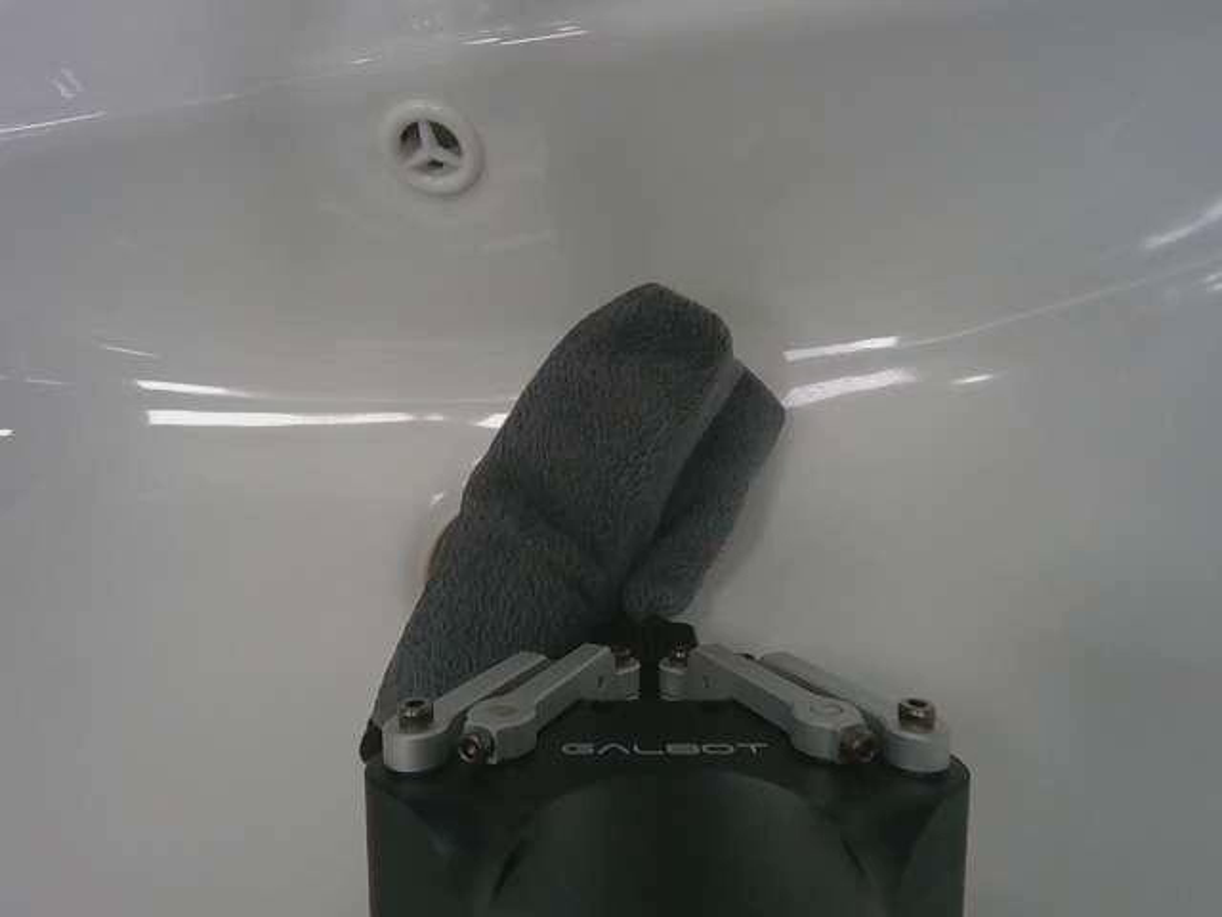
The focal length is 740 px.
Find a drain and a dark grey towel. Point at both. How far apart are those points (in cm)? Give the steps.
Drain: at (430, 138), depth ≈ 20.1 cm
Dark grey towel: at (604, 495), depth ≈ 19.0 cm
Offset in the image plane ≈ 10.8 cm
Depth offset = 20.1 - 19.0 = 1.1 cm
Distance = sqrt(offset in the image plane^2 + depth offset^2) = sqrt(10.8^2 + 1.1^2) = 10.9 cm
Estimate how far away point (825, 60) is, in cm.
17.7
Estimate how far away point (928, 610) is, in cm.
22.0
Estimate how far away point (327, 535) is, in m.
0.265
